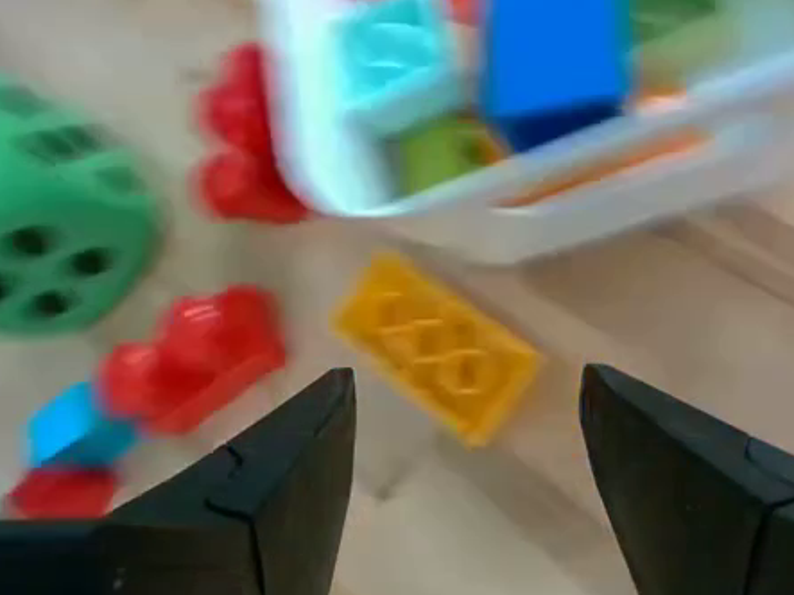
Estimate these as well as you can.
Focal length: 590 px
The yellow block at column 438, row 346 sideways from the fingers: how far, in mm? 7 millimeters to the left
Depth to the yellow block at column 438, row 346, please. In mm, please. 177 millimeters
